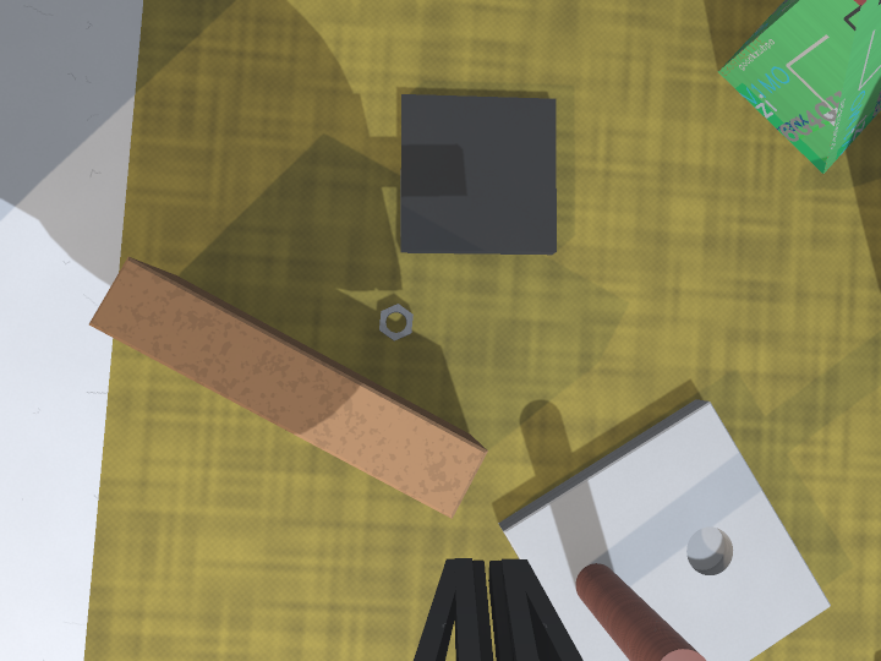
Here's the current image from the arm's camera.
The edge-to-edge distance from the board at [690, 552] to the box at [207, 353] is 0.020 m.
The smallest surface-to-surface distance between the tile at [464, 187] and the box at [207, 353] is 0.038 m.
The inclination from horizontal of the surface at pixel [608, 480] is 0°.
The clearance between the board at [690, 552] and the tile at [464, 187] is 0.062 m.
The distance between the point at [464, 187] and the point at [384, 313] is 0.045 m.
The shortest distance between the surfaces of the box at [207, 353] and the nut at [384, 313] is 0.014 m.
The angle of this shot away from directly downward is 5°.
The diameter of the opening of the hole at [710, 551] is 0.014 m.
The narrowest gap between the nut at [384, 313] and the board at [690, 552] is 0.063 m.
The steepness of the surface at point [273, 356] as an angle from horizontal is 0°.
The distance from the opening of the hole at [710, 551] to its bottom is 0.005 m.
